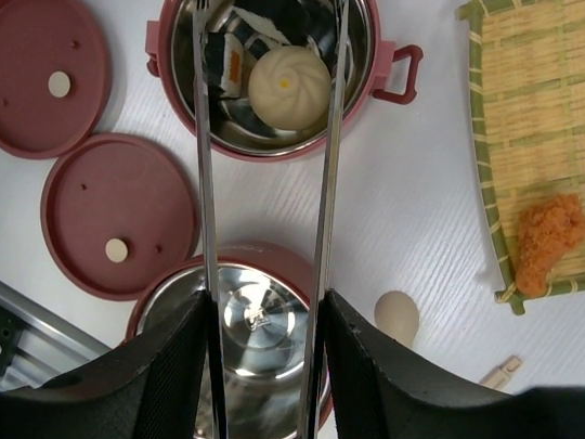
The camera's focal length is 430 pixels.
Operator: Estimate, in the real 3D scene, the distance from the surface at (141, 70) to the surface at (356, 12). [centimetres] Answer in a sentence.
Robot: The surface at (141, 70) and the surface at (356, 12) sit about 18.4cm from each other.
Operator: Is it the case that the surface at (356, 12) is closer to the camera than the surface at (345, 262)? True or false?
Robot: true
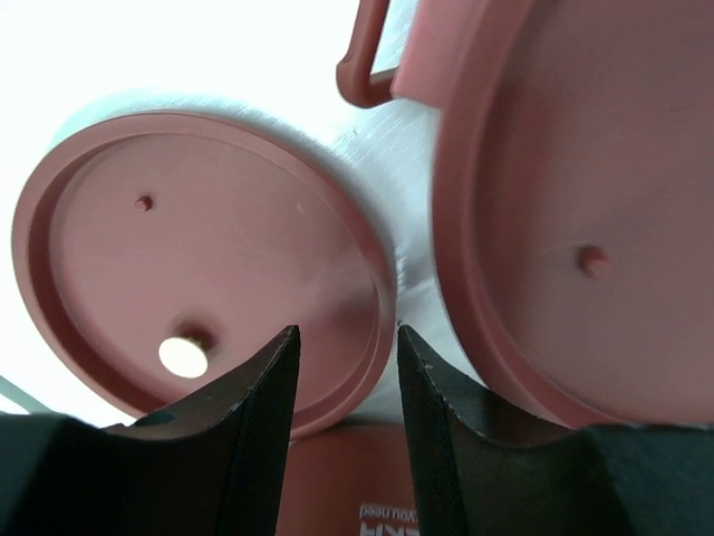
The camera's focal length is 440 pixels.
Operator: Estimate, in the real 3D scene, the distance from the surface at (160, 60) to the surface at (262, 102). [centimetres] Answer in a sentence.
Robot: The surface at (160, 60) and the surface at (262, 102) sit about 3.4cm from each other.
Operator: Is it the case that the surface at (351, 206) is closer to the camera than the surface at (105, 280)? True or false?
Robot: true
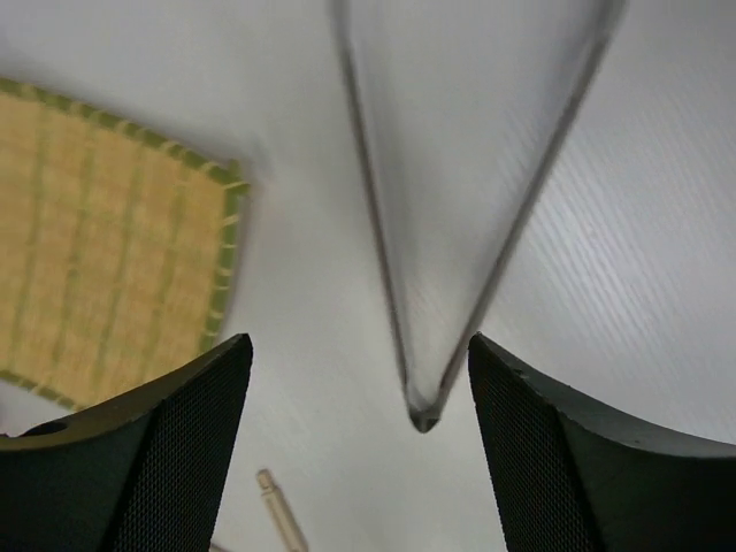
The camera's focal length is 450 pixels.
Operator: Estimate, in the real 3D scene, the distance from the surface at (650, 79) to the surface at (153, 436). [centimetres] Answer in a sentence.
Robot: The surface at (650, 79) and the surface at (153, 436) sit about 25.8cm from each other.
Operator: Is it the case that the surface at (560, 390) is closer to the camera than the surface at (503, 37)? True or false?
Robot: true
